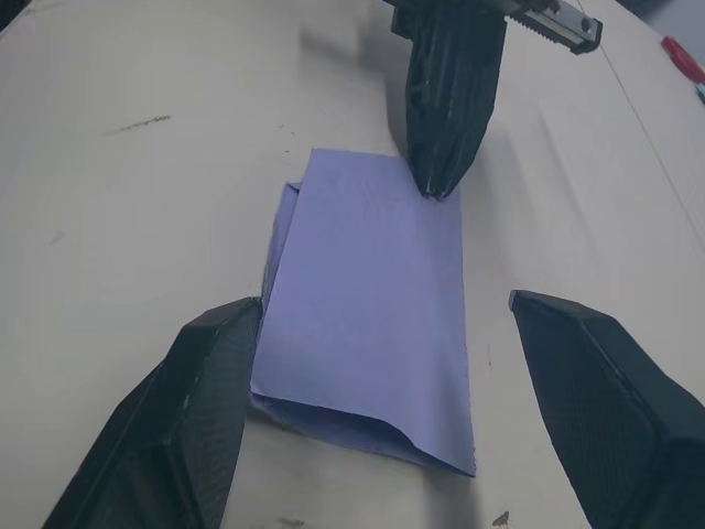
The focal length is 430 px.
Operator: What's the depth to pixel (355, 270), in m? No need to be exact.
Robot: 0.14
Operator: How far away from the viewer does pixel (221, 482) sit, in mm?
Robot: 76
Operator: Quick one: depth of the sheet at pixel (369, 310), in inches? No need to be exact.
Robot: 5
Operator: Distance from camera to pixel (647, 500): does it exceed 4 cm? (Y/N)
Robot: Y
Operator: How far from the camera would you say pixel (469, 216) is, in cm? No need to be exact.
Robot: 19
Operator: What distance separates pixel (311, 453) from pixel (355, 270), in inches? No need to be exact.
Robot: 2
